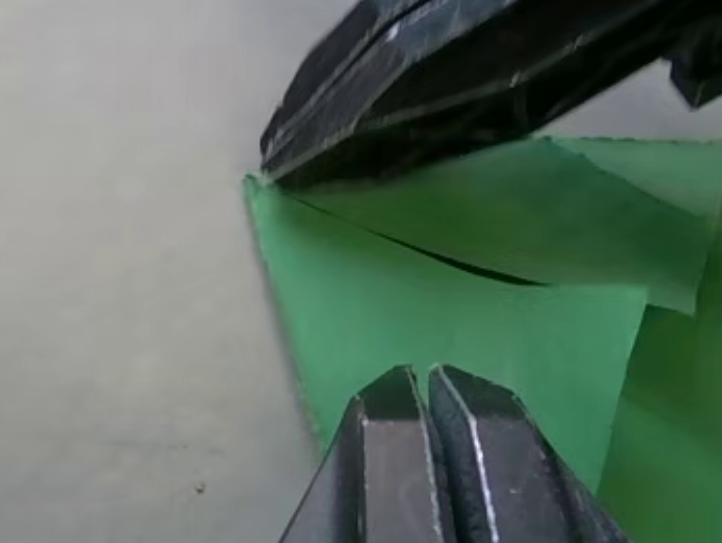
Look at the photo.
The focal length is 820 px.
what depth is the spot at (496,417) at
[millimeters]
76 millimeters

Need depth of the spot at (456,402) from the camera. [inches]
3.1 inches

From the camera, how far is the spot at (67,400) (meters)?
0.109 meters

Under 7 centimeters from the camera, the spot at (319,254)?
no

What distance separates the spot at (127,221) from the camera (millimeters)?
129 millimeters

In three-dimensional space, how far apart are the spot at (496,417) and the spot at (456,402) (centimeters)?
0.5 centimeters

